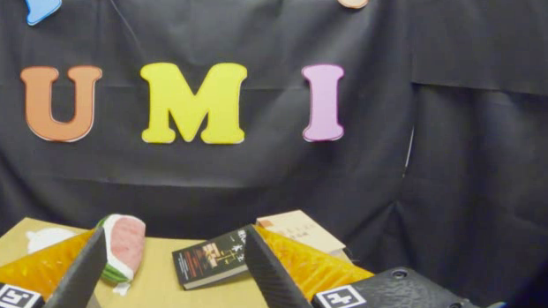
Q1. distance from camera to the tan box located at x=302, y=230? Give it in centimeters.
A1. The tan box located at x=302, y=230 sits about 80.0 centimeters away.

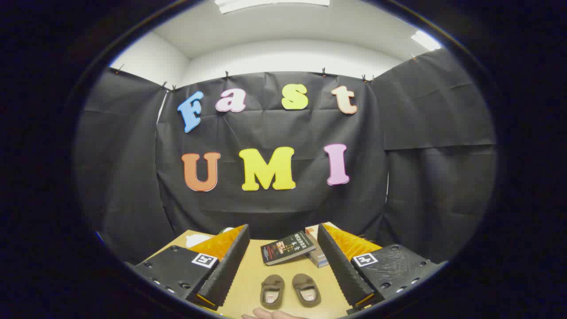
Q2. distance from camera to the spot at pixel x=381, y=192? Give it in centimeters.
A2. The spot at pixel x=381, y=192 sits about 92.3 centimeters away.

